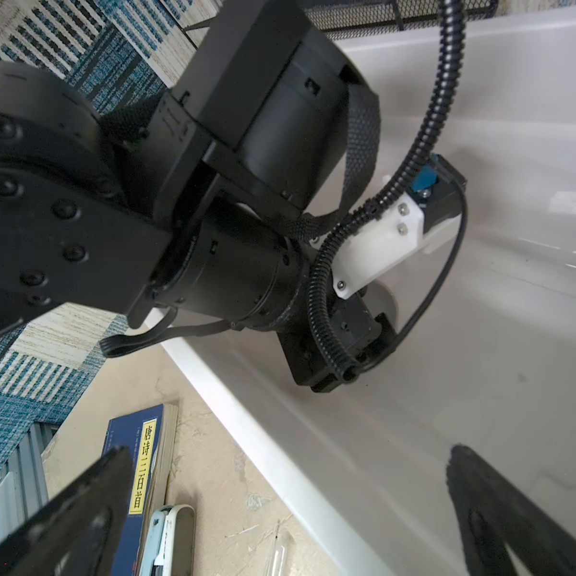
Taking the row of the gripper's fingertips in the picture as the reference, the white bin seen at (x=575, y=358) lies above it.
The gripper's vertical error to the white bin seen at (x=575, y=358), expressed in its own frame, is 5.8 centimetres down.
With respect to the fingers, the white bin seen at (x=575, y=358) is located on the right.
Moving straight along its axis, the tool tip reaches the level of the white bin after 11.7 centimetres.
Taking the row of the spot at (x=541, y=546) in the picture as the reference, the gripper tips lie above it.
